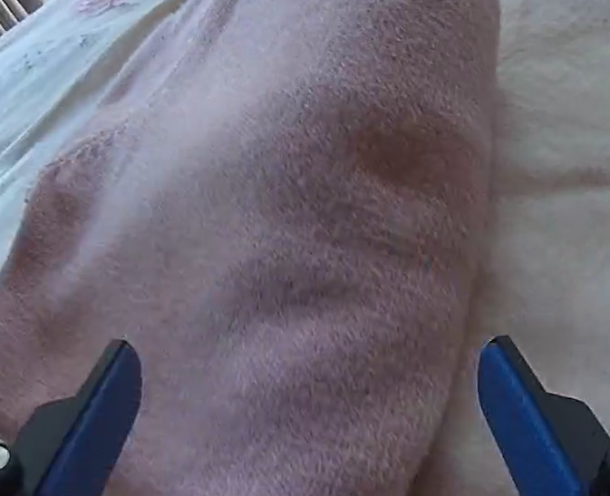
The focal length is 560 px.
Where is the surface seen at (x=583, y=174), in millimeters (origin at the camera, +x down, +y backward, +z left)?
(-26, -191, -105)

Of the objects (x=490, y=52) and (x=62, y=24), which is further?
(x=62, y=24)

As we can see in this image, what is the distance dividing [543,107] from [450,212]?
0.090 metres

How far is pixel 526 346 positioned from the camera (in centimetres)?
16.6

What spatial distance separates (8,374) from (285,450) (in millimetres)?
121

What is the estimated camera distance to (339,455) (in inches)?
5.25

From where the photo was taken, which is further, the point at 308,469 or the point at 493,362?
the point at 308,469

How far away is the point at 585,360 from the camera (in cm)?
15.4

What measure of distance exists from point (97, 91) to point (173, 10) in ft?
0.332

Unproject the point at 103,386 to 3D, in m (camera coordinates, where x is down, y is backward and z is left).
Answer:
(0.027, -0.099, 0.038)

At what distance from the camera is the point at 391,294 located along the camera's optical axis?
6.00 inches

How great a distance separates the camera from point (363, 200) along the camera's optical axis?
160 mm

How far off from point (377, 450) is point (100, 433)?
0.071m

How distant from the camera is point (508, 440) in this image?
0.097 metres

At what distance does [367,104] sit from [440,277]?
2.22 inches

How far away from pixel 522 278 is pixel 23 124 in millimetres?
440

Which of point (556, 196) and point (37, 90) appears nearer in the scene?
point (556, 196)

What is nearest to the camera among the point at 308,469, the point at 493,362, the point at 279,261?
the point at 493,362

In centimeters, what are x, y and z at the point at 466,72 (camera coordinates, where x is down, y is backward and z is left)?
(-6.0, -18.1, -5.6)

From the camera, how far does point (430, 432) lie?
0.145 metres

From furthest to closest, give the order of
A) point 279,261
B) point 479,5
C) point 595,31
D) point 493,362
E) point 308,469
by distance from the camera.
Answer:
1. point 595,31
2. point 479,5
3. point 279,261
4. point 308,469
5. point 493,362

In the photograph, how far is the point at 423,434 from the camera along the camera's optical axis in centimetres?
14.3

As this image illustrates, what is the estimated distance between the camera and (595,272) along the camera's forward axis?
0.168m
